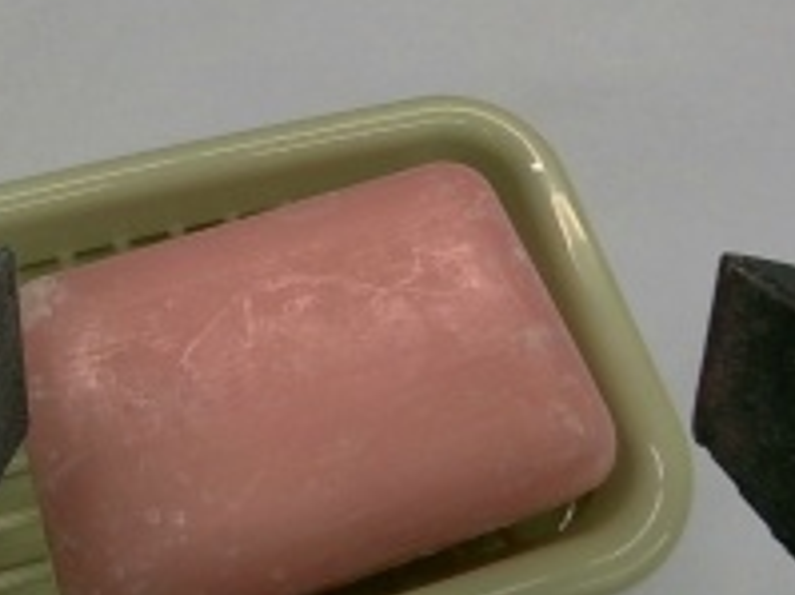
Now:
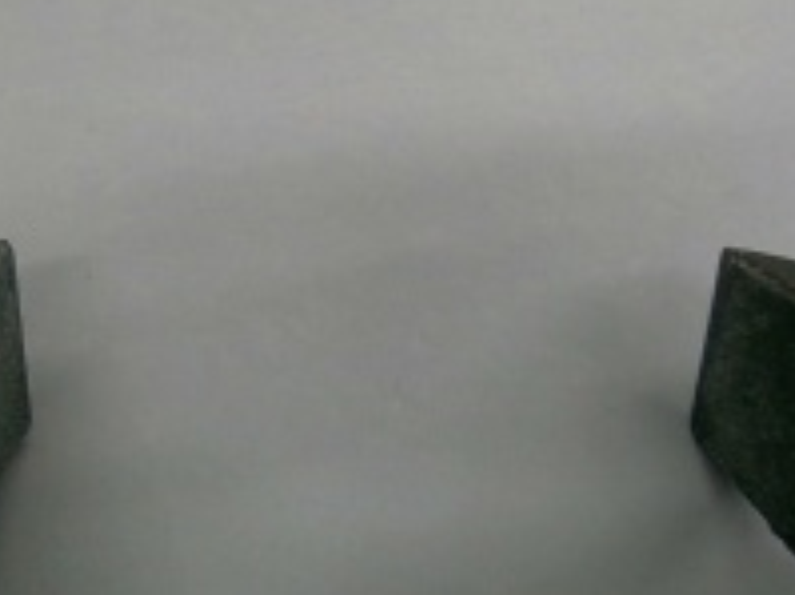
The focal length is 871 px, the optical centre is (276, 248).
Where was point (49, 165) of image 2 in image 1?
out of view
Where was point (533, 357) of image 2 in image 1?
out of view
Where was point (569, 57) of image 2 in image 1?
out of view
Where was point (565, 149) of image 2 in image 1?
out of view
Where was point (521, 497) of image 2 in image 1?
out of view
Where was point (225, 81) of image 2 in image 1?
out of view
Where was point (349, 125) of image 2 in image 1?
out of view
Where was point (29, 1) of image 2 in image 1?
out of view
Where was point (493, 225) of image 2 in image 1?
out of view
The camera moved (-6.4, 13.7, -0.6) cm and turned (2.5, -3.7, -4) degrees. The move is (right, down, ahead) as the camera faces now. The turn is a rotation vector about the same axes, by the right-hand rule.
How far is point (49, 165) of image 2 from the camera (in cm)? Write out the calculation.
Match in image 1: out of view, so can't triangulate
Depth by eye ~ 11.8 cm
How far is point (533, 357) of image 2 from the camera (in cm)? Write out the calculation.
Match in image 1: out of view, so can't triangulate
Depth by eye ~ 10.6 cm
